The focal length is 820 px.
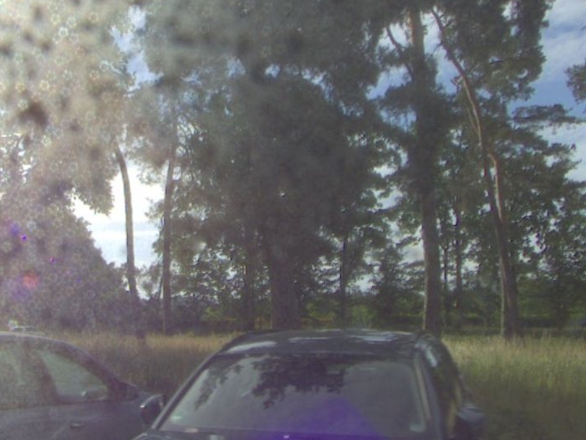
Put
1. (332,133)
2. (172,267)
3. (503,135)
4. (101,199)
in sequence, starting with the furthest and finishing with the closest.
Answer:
(172,267) > (503,135) > (101,199) > (332,133)

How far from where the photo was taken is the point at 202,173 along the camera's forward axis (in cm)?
5815

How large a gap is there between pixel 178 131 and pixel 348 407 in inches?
149

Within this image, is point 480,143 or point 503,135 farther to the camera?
point 480,143

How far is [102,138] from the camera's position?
809 centimetres

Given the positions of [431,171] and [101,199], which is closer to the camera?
[431,171]

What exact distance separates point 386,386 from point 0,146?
20.2 m

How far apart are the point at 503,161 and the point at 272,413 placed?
52.4 m

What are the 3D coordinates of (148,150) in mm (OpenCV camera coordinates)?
(-1510, -712, 8621)

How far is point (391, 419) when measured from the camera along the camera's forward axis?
509 cm

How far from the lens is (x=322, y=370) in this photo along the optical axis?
15.5 feet

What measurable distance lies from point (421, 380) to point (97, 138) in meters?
4.64

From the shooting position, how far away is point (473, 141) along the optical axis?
55208mm

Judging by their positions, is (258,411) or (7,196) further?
(7,196)

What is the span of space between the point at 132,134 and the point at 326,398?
3.62 metres

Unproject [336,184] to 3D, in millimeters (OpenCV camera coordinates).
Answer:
(458, -371, 9570)

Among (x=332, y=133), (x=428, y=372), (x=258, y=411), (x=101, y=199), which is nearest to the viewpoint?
(x=428, y=372)

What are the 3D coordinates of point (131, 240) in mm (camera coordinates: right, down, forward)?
(-7647, 843, 38614)

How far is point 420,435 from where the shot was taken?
5016 millimetres

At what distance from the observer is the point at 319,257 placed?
11781 millimetres

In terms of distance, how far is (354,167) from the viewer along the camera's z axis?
985cm

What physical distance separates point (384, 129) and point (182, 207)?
45112 millimetres

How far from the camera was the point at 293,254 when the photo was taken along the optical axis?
11.8 m
